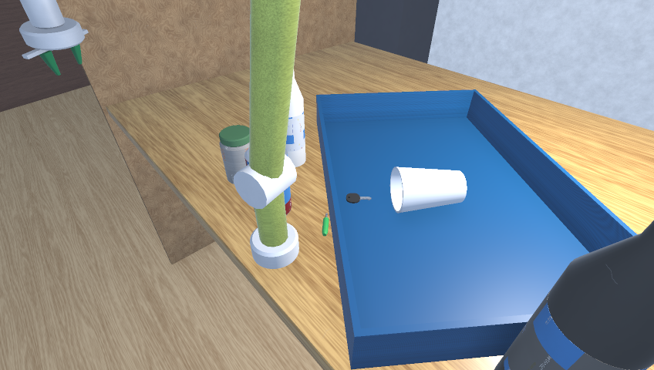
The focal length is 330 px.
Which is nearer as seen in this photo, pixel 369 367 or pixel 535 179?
pixel 369 367

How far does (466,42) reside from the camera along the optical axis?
2.510 m

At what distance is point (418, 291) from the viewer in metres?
0.458

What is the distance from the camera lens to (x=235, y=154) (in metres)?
0.594

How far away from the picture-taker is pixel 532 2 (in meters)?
2.165

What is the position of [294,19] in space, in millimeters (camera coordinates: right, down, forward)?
(-28, -140, 282)

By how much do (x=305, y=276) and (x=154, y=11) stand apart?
2.772ft

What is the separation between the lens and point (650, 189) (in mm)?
642

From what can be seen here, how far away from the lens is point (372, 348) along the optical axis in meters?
0.353

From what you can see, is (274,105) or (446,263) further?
(446,263)

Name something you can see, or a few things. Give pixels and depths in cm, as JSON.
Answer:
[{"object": "key", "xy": [355, 198], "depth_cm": 60.7}, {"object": "cup", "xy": [426, 188], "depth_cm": 53.7}]

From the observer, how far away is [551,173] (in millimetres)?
585

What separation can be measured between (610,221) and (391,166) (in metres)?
0.359

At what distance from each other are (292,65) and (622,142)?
862mm

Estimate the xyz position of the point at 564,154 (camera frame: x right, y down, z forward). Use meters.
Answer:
(0.526, -0.068, 0.737)

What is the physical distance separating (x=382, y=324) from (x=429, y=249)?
151mm

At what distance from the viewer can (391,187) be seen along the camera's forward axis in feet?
1.988

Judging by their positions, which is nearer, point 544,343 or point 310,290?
point 544,343
